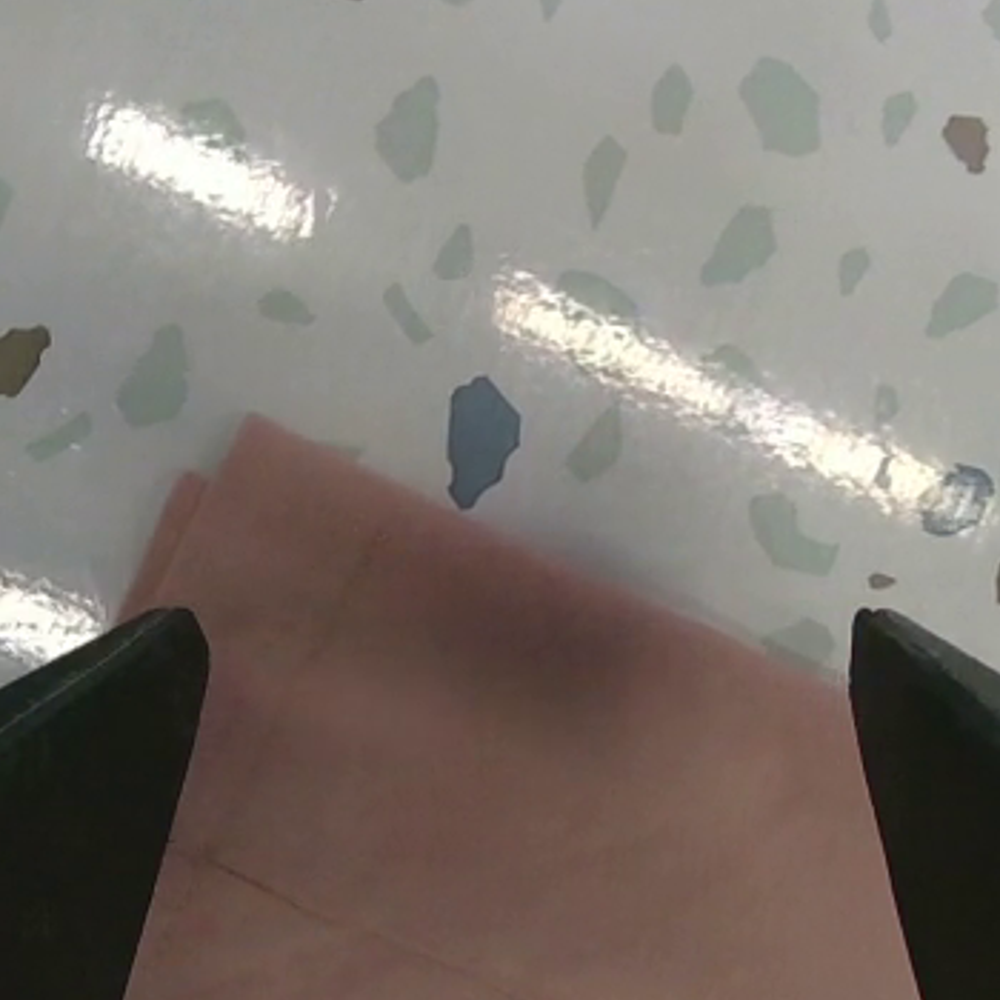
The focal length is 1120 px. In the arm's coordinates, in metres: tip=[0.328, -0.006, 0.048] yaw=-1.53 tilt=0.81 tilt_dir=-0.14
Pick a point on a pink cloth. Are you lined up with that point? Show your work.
Pink cloth: at (524, 855)
Spot straight below the gripper: (488, 581)
Offset right in the picture ≈ 0.006 m
Offset up in the picture ≈ -0.047 m
Picture right, in the arm's axes = (cos(yaw), sin(yaw)) = (cos(-1.53), sin(-1.53)) = (0.041, -0.999)
Picture up, in the arm's axes = (-sin(yaw), cos(yaw)) = (0.999, 0.041)
Move = offset right × picture right + offset up × picture up = 0.006 × (0.041, -0.999) + (-0.047) × (0.999, 0.041) = (-0.047, -0.008) m
New position = tip + move = (0.328, -0.006) + (-0.047, -0.008) = (0.281, -0.014) m
Length of the move = √((-0.047)² + (-0.008)²) = 0.048 m
Lined up (within 0.02 m)? 0.048 ≥ 0.02, so no
